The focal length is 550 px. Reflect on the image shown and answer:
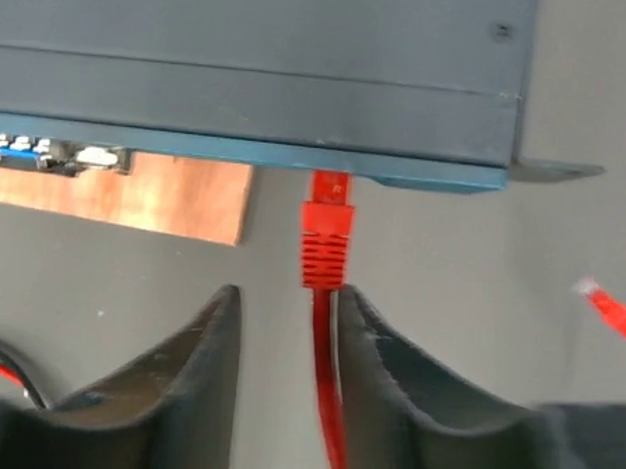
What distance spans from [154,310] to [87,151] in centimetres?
30.0

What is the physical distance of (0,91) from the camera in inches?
5.16

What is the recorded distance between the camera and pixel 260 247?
42.8 centimetres

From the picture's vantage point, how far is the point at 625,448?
0.033 metres

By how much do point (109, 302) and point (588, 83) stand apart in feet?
1.340

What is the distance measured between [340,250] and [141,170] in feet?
1.060

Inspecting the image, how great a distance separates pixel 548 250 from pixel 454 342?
98 millimetres

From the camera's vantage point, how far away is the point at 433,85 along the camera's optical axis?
0.413 ft

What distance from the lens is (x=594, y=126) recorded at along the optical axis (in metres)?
0.411

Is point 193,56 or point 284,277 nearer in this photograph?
point 193,56

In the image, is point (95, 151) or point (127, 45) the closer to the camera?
point (127, 45)

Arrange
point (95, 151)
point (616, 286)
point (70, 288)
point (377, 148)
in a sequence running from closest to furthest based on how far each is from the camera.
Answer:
point (377, 148) < point (95, 151) < point (616, 286) < point (70, 288)

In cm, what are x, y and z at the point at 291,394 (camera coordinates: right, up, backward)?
(-1.7, -12.2, -42.3)

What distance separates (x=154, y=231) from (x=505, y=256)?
0.269 metres

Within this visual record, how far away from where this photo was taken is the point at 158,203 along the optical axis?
0.425 metres

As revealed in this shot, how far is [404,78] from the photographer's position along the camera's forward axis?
126mm

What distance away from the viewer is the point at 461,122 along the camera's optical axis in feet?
0.413

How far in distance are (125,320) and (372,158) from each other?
35.7 cm

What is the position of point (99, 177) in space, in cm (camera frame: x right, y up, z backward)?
(-16.9, 4.5, -43.0)

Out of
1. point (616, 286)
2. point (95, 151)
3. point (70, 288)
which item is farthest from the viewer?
point (70, 288)

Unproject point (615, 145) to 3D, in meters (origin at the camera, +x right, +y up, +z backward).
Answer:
(0.226, 0.067, -0.409)

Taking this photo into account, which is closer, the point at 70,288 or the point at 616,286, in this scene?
the point at 616,286

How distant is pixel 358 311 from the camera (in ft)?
0.386
